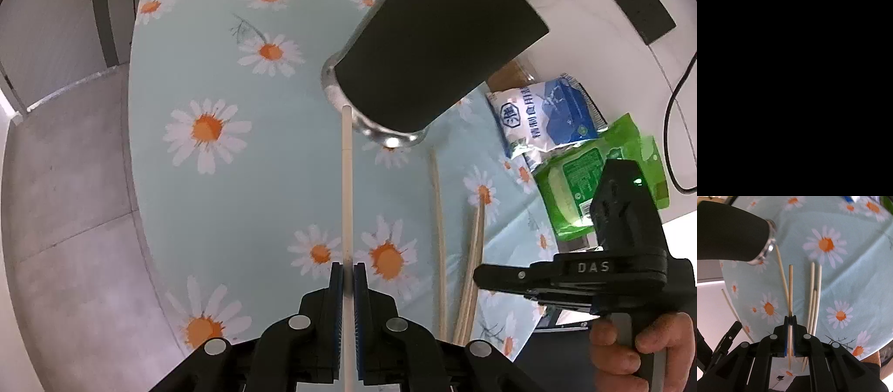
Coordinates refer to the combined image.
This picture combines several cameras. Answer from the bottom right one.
> How much further away from here is the point at column 748, row 292 than the wooden chopstick at column 790, row 286? Use centimetres.
I'd say 8.1 centimetres.
> Estimate how far from the lens the point at column 726, row 352 is. Use centimetres.
That's 10.8 centimetres.
> What's the length of the vector from the wooden chopstick at column 790, row 286 to the point at column 748, row 292? Use centimetres.
About 13.8 centimetres apart.
> What is the depth value of the point at column 847, row 327? Use centimetres.
Somewhere near 11.5 centimetres.
> I'd like the distance from the camera to the point at column 800, row 272. Use centimetres.
I'd estimate 14.0 centimetres.
> Let me know whether the point at column 801, row 233 is farther from the camera than 6 centimetres. Yes or no?
Yes.
